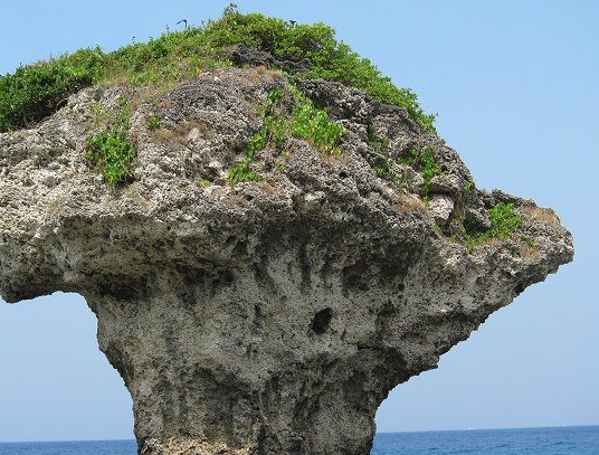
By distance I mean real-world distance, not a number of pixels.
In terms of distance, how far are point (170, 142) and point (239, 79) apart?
1.94 metres

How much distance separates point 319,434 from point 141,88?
19.7 feet

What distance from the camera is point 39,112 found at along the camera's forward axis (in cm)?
1604

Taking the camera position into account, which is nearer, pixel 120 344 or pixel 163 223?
pixel 163 223

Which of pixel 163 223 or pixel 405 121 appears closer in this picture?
pixel 163 223

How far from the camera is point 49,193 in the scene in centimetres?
1422

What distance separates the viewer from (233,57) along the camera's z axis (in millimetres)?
16004

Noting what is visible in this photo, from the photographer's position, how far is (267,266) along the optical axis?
1445 centimetres

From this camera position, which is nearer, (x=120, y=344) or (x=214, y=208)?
(x=214, y=208)

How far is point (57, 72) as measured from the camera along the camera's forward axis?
16005mm

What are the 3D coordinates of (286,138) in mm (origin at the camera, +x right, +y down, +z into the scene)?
(-186, -1296, 14273)

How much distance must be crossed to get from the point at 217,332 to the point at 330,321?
71.1 inches

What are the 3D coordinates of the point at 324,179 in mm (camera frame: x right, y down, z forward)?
(356, -681, 13959)

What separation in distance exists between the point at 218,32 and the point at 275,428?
258 inches

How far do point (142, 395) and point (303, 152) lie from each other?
459 cm

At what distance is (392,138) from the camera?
16.0 metres

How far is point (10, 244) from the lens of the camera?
14.6 meters

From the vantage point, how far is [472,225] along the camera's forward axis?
650 inches

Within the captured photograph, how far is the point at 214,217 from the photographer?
1327cm

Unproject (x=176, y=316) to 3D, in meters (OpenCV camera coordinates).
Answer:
(-1.85, 1.34, 14.79)

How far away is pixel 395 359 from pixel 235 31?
20.0 feet
